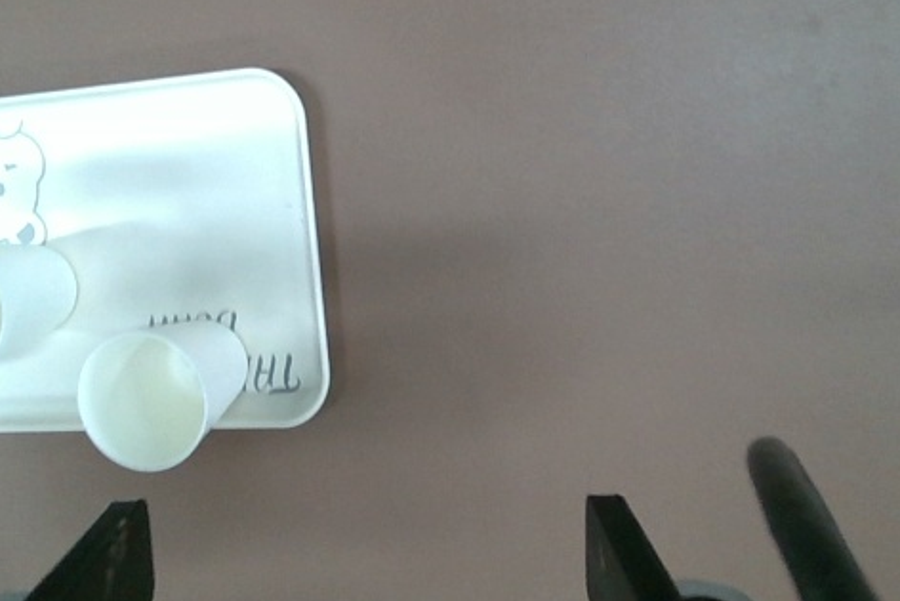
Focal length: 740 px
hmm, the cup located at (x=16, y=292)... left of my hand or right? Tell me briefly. Looks like left.
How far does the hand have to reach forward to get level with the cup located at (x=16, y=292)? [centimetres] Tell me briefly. Approx. 28.4 centimeters.
